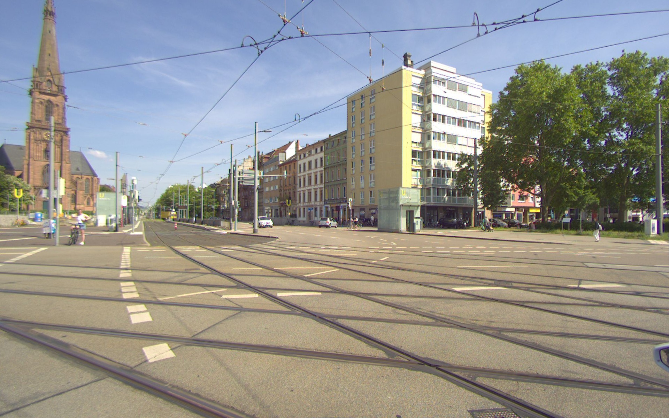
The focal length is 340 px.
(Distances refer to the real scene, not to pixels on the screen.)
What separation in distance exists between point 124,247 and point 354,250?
36.8ft

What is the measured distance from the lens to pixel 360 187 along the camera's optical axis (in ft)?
195

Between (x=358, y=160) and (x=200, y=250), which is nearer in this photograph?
(x=200, y=250)

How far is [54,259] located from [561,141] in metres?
44.5

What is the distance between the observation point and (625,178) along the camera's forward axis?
4034 cm

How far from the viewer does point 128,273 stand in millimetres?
9323

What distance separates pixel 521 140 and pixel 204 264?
1649 inches

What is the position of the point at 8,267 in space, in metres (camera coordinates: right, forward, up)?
(-9.83, 10.26, -1.62)

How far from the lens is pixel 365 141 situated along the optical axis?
58.1m

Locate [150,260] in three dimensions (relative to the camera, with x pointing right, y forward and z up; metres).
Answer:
(-6.59, 12.14, -1.65)

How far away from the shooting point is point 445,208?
185 feet

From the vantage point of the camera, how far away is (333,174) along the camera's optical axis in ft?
223

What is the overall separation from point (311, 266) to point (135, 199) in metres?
26.4

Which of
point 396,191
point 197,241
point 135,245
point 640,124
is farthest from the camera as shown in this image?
point 640,124

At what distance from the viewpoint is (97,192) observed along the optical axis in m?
42.9

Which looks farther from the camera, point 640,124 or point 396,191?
point 640,124

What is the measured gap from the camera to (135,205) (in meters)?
30.8

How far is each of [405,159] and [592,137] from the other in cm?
2217

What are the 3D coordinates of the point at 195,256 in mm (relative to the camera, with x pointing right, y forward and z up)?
(-5540, 13397, -1691)

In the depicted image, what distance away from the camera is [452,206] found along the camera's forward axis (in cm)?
5560

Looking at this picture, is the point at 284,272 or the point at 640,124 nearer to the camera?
the point at 284,272

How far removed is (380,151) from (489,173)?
17.6 metres

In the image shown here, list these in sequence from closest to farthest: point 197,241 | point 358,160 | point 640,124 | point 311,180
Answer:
point 197,241 → point 640,124 → point 358,160 → point 311,180
